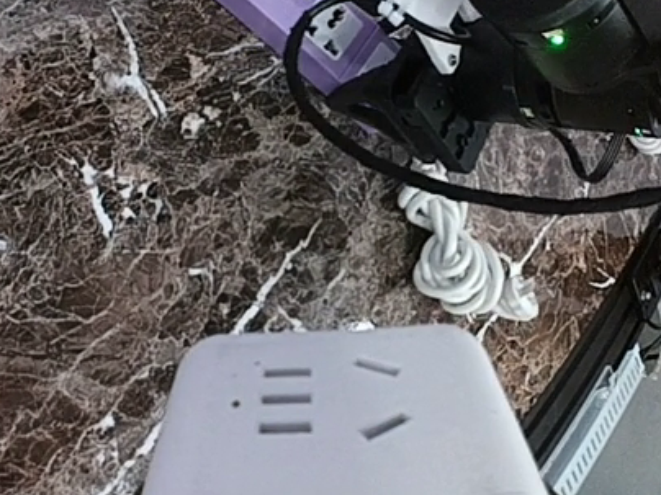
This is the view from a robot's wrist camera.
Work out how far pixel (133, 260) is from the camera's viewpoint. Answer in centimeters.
about 28.1 cm

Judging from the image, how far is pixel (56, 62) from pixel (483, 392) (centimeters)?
about 27.2 cm

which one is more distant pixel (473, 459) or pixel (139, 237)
pixel (139, 237)

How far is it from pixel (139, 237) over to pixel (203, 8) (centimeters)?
about 14.5 cm

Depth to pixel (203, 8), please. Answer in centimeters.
about 31.5 cm

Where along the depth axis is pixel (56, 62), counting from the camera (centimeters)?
about 26.2 cm

